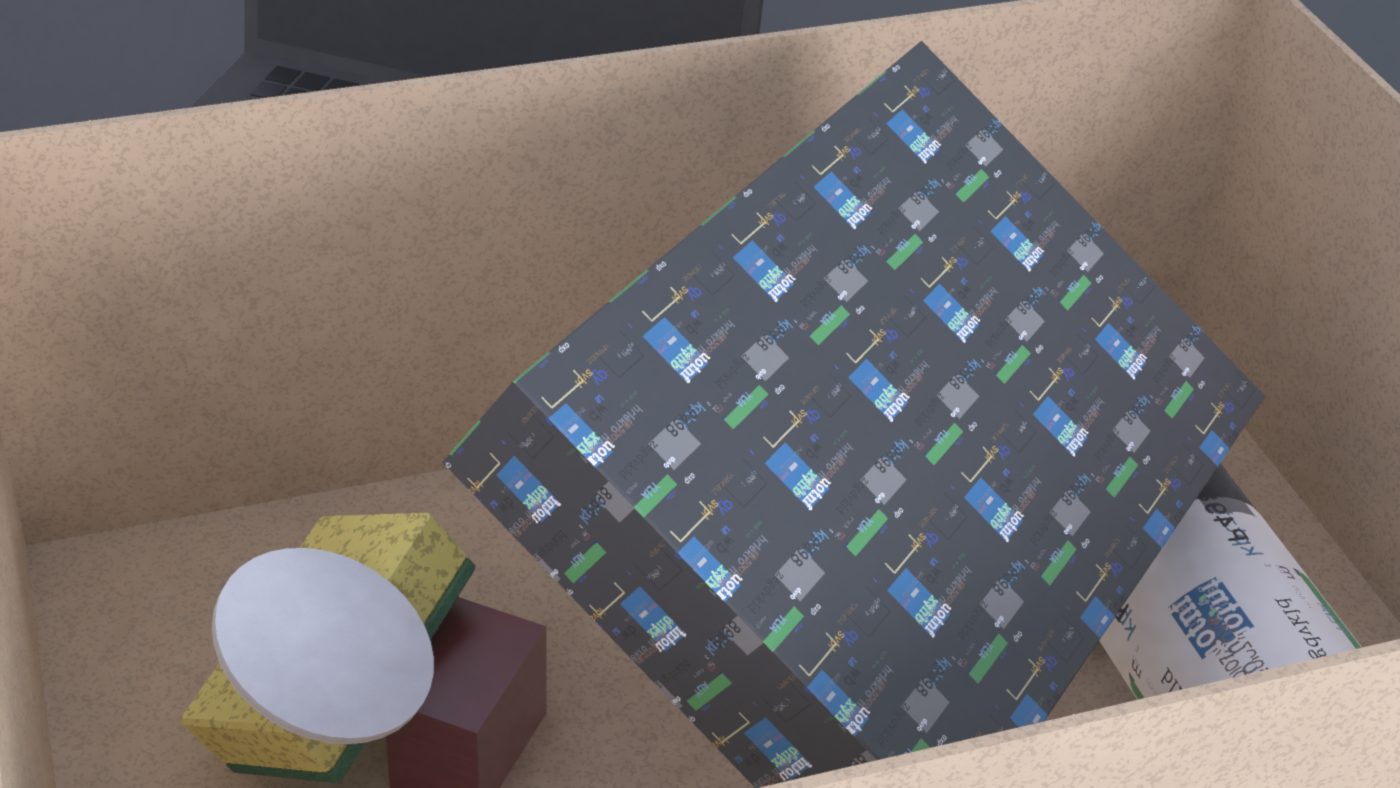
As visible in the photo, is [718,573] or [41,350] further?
[41,350]

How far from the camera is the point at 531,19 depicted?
1.22 meters

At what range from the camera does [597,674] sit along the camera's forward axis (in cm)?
91.7

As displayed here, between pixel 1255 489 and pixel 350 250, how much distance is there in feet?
1.49

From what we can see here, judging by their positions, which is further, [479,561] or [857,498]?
[479,561]

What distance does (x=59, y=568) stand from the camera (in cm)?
95.1

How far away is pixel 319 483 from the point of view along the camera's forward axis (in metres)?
0.99

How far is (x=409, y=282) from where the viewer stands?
93.7 centimetres

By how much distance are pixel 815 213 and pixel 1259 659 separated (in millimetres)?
250

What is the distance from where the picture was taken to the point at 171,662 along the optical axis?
0.91 metres

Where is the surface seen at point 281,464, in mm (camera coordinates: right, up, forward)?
(-195, -33, 979)

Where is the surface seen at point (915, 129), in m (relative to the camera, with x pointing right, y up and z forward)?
(0.086, 0.106, 0.840)

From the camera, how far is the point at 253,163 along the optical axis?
87.3 centimetres

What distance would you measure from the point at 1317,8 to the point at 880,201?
2.367ft

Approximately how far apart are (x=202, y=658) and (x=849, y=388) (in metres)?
0.34

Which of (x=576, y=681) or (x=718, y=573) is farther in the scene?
(x=576, y=681)

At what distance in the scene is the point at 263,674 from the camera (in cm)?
76.4
